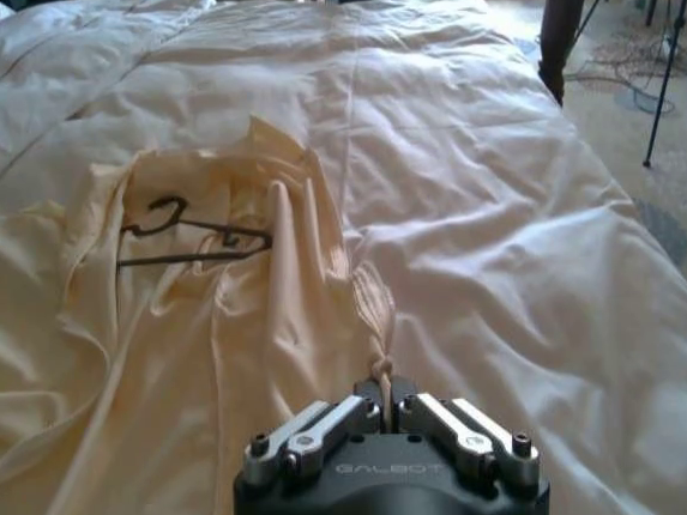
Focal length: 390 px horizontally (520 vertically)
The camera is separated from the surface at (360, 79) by 86 cm.
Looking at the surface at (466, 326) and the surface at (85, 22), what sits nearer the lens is the surface at (466, 326).
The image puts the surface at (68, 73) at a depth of 94 cm.
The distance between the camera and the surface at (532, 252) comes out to 46 cm.
